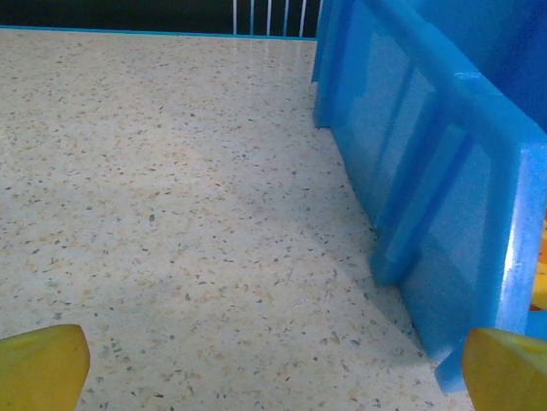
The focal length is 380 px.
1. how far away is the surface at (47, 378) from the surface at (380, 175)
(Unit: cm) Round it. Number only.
17
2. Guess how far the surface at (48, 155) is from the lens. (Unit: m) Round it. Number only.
0.25
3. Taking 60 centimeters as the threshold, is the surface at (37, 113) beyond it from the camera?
nope
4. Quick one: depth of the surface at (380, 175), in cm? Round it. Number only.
20
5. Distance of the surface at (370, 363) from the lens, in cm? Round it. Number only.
17
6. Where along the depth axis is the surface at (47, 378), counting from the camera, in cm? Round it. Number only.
8
